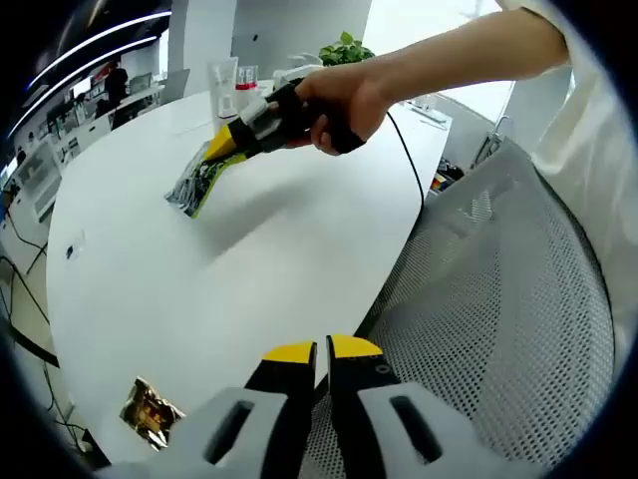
[INFO] the white table at (249, 269) distance to camera: 20.5 cm
[INFO] viewer distance to the surface at (178, 291): 17.3 cm
[INFO] the surface at (465, 334) distance from viewpoint: 11.8 cm
[INFO] camera range to the surface at (288, 192): 29.3 cm
